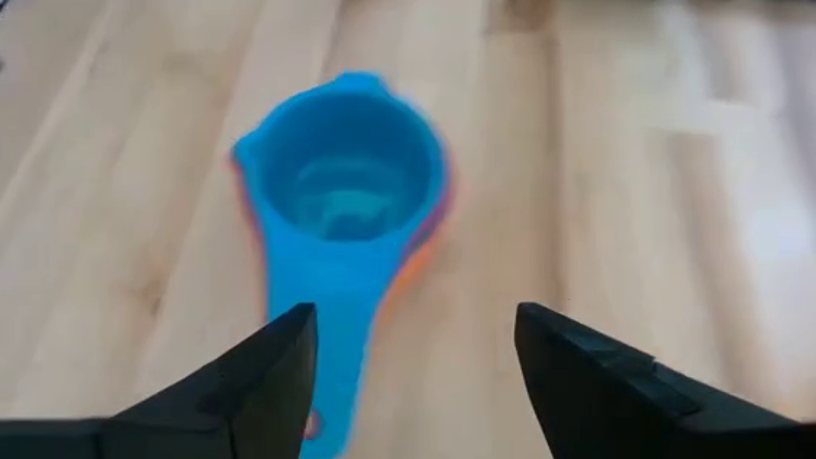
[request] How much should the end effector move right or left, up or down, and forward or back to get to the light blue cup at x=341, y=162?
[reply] It needs 29 millimeters left, 14 millimeters up and 111 millimeters forward.
